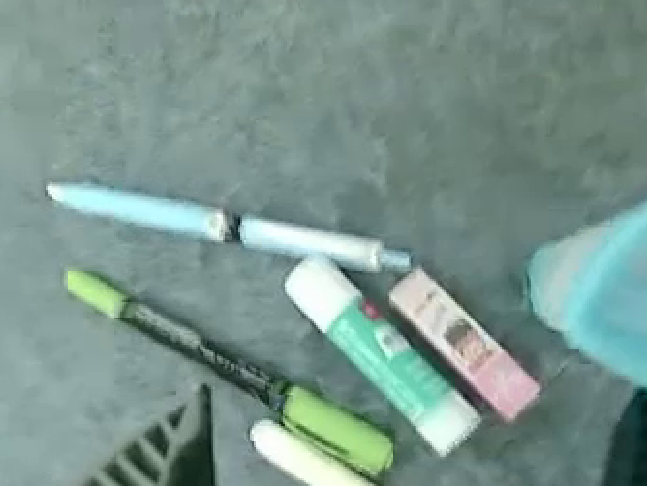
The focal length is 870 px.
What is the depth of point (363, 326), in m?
0.30
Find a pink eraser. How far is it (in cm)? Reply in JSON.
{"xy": [479, 359], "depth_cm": 29.4}
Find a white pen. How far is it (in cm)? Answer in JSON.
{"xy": [177, 215], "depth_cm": 33.2}
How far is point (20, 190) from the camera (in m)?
0.35
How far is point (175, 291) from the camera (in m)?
0.33
